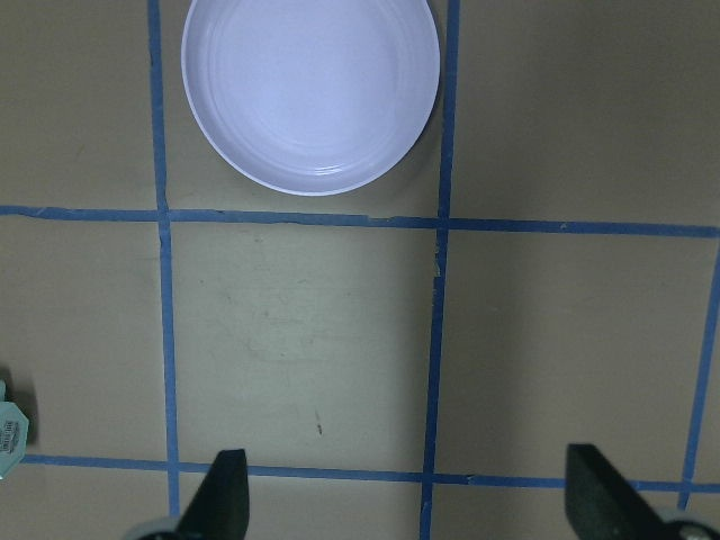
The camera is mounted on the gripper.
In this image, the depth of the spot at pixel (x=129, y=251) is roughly 0.462 metres.
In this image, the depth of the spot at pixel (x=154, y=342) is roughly 0.477 metres.
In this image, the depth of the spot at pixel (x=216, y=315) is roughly 0.471 metres.
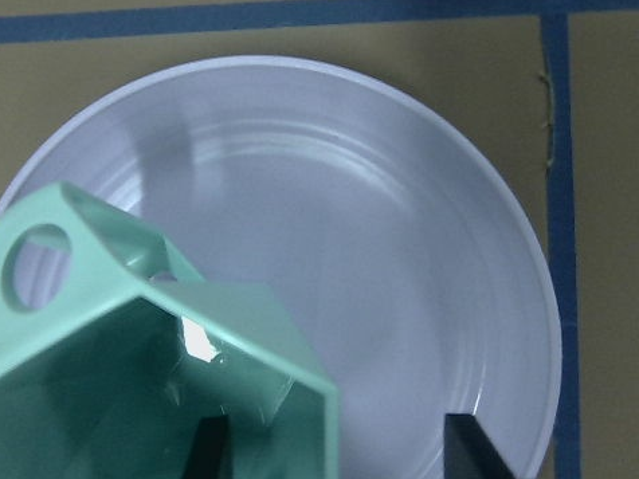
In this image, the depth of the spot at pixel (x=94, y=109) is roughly 0.200 metres.
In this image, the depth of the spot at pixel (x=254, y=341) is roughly 0.125 metres.
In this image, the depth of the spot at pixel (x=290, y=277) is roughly 0.226 metres.
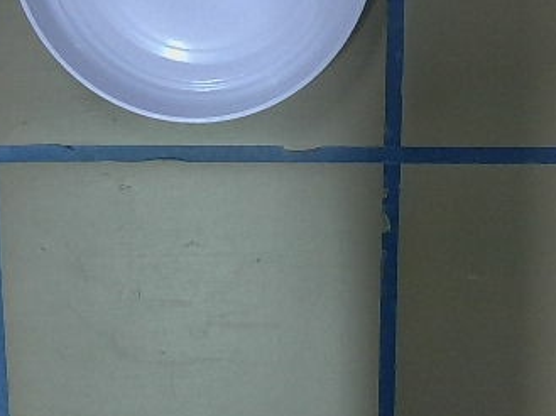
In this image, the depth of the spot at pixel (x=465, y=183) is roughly 0.461 metres.
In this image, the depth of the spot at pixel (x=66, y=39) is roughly 0.441 metres.
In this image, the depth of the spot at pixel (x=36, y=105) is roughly 0.467 metres.
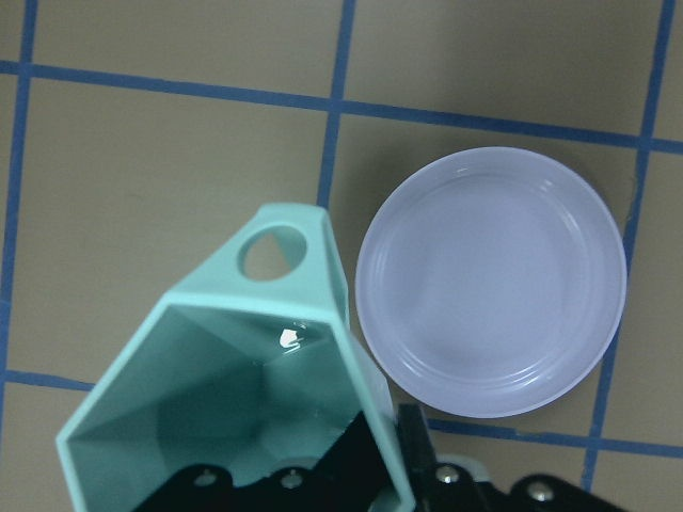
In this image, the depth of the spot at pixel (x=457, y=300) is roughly 0.387 metres.
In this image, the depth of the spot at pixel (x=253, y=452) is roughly 0.206 metres.
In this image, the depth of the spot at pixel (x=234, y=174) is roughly 0.383 metres.
